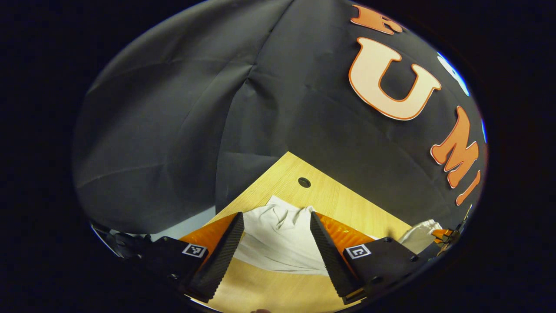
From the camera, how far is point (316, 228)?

11.6 cm

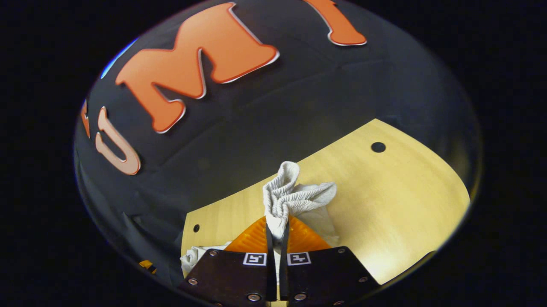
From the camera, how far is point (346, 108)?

46.1 cm

